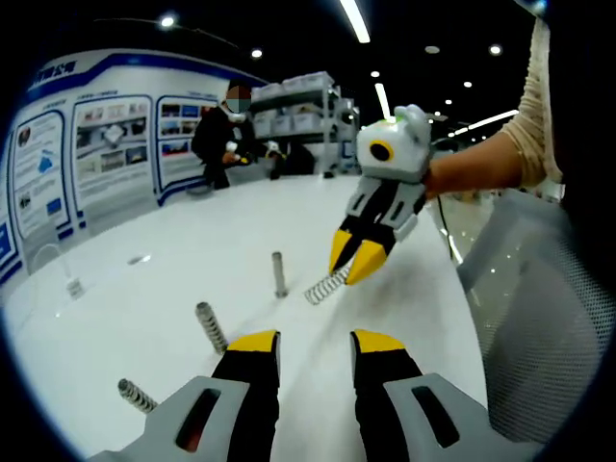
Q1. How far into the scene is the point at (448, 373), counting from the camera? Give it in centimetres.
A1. 11.9 centimetres.

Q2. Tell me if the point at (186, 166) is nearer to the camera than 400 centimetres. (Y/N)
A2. Y.

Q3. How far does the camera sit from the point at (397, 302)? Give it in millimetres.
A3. 223 millimetres.

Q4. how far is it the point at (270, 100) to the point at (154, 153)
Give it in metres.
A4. 1.668 metres.

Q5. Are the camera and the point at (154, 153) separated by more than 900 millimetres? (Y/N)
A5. Y.

